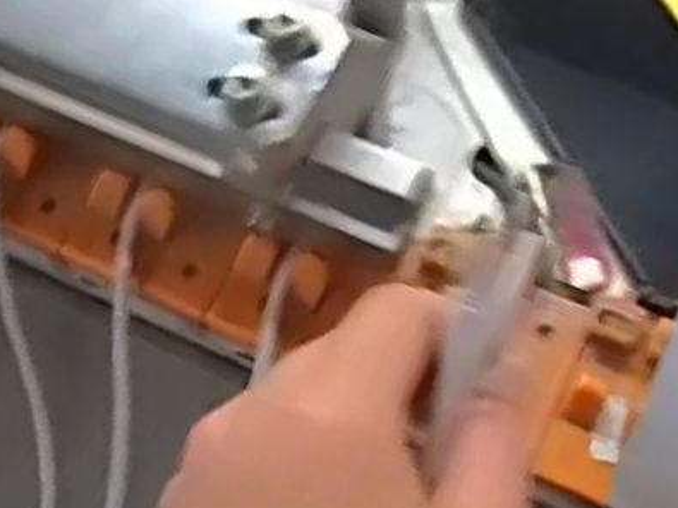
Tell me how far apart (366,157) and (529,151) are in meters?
0.205

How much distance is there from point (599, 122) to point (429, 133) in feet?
0.233

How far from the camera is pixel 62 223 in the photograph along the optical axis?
0.382 meters

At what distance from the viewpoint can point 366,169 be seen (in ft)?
1.110

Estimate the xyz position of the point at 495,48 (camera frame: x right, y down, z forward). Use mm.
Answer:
(67, -88, 543)

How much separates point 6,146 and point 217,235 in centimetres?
7.2

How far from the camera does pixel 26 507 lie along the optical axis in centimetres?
35.7

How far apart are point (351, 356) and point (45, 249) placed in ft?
0.493

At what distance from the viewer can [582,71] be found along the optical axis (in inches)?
21.09

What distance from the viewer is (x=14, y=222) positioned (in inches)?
15.04

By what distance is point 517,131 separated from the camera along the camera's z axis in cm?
53.3

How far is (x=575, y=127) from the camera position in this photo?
53.3 cm

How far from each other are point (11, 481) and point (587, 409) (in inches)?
6.54

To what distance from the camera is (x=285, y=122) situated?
0.986ft

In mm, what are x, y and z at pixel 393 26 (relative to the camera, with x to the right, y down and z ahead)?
(24, -101, 558)

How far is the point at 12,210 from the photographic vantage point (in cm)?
38.4

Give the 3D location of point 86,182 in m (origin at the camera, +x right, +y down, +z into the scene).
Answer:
(-0.079, -0.022, 0.387)
